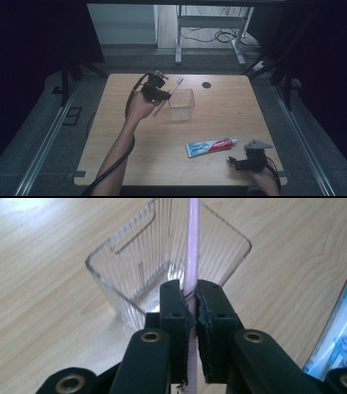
- hey which is further back, the spot at (236,198) or the spot at (247,304)
Answer in a sentence.
- Of the spot at (236,198) and the spot at (247,304), the one farther from the camera is the spot at (236,198).
- please estimate depth for the spot at (248,292)
Answer in a sentence.
- Along the camera's viewing axis, the spot at (248,292) is 30.6 cm out.
- Next: the cup located at (121,262) or the spot at (173,256), which is closer to the camera? Answer in a sentence.
- Weighing the cup located at (121,262) against the spot at (173,256) for camera distance, the nearer is the cup located at (121,262).
- Which is the more distant of the spot at (202,215) and the spot at (51,351)? Answer in a sentence.
- For the spot at (202,215) versus the spot at (51,351), the deeper object is the spot at (51,351).
- Find the depth of the spot at (163,221). Answer in a sentence.
- The distance between the lens and the spot at (163,221) is 23.5 cm.
- Can you measure the spot at (202,215) to the cup located at (121,262)? Answer in a sentence.
- As the crow flies, the spot at (202,215) to the cup located at (121,262) is 8.4 cm.
